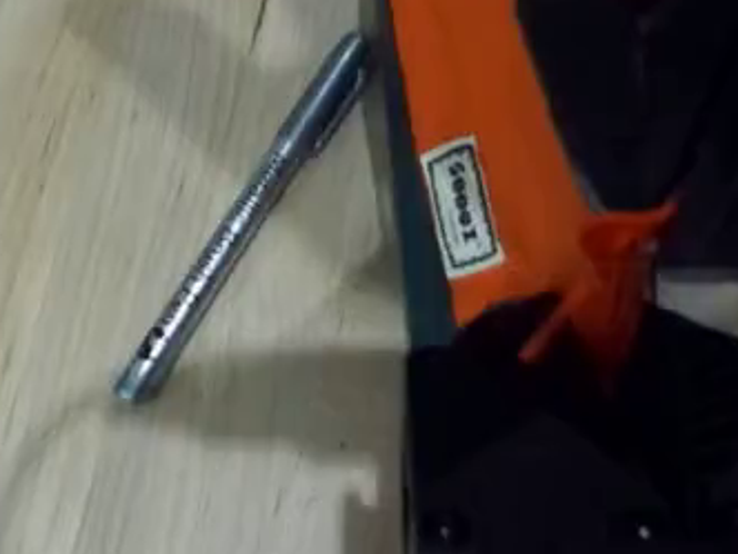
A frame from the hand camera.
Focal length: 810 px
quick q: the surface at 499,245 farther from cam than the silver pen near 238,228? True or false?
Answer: False
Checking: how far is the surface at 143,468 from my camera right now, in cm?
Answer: 25.5 centimeters
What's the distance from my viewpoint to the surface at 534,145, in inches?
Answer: 6.4 inches
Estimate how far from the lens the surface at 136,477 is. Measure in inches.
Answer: 10.0 inches
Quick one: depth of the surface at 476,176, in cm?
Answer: 18.4 centimeters
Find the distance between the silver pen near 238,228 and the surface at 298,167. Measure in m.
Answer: 0.029 meters
